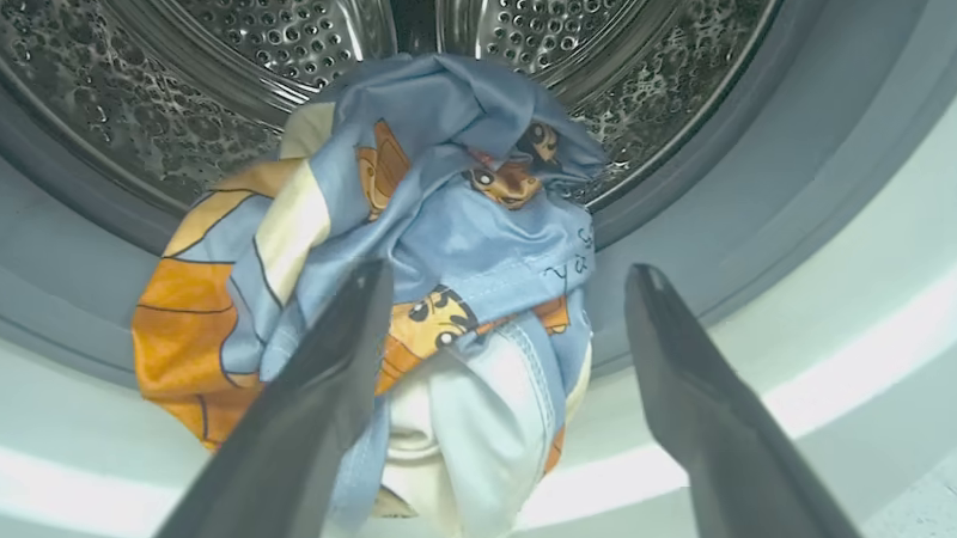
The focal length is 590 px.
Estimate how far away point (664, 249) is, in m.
0.244
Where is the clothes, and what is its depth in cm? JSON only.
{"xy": [432, 276], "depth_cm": 21.0}
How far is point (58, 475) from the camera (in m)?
0.243
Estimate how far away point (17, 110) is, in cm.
22.1
